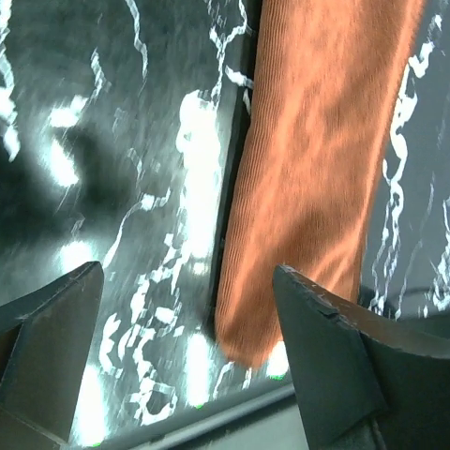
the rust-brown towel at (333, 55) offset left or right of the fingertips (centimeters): right: 8.3
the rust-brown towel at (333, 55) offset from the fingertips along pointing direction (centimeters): 13.1
